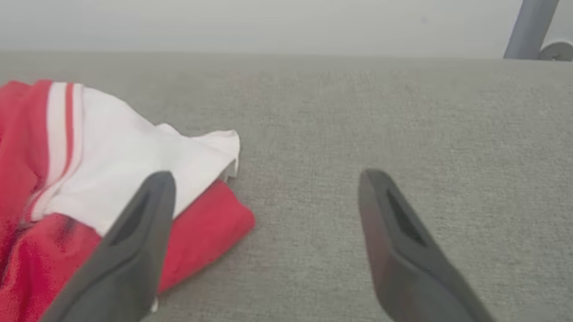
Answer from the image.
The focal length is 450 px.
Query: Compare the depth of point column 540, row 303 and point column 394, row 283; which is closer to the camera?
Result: point column 394, row 283
